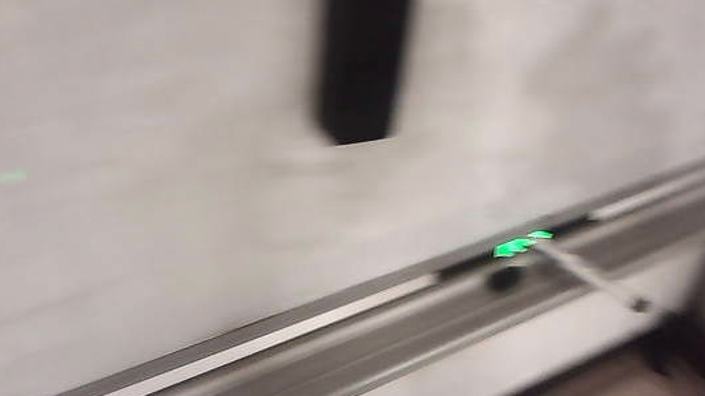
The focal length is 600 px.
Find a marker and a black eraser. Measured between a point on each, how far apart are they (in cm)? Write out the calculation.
Marker: pixel (583, 275), depth ≈ 56.3 cm
Black eraser: pixel (369, 33), depth ≈ 33.9 cm
Gap in the image plane ≈ 25.8 cm
Depth gap = 56.3 − 33.9 = 22.4 cm
Total distance = √(gap in the image plane² + depth gap²) = √(25.8² + 22.4²) = 34.2 cm
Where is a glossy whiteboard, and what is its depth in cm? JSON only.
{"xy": [132, 81], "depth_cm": 33.0}
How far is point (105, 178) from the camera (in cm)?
35.7
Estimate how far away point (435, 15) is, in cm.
39.2
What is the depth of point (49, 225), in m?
0.358
